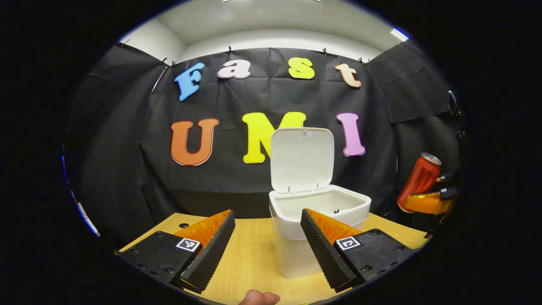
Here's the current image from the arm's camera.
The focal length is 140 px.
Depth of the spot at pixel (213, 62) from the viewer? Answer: 65.2 cm
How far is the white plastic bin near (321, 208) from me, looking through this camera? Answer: 34.1 cm
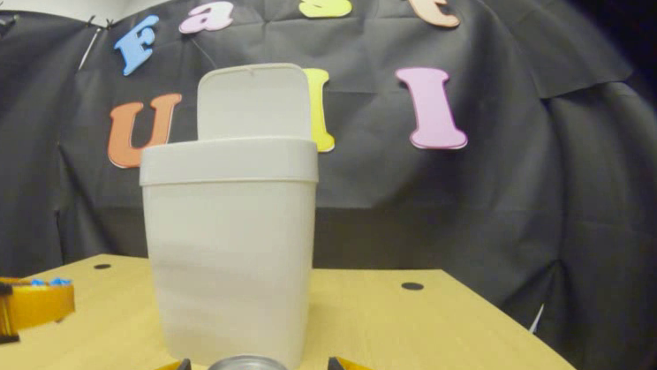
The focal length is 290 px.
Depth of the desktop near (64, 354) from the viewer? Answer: 17.7 cm
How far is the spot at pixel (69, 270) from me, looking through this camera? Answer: 52.5 cm
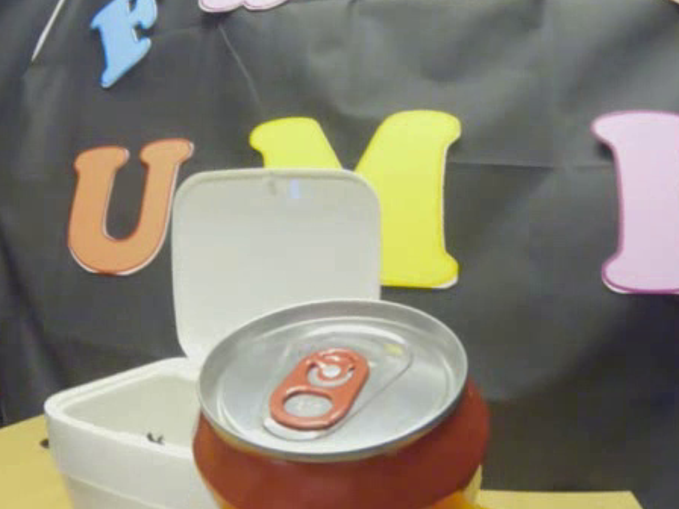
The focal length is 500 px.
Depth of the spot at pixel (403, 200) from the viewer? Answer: 72.7 cm
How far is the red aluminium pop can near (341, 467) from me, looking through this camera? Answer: 7.7 cm
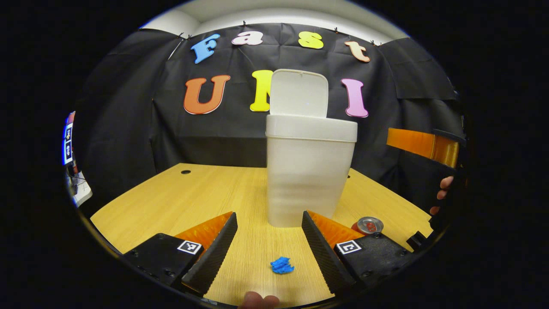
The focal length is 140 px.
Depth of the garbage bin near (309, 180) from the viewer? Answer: 25.8 cm
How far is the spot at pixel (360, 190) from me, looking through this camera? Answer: 45.7 cm
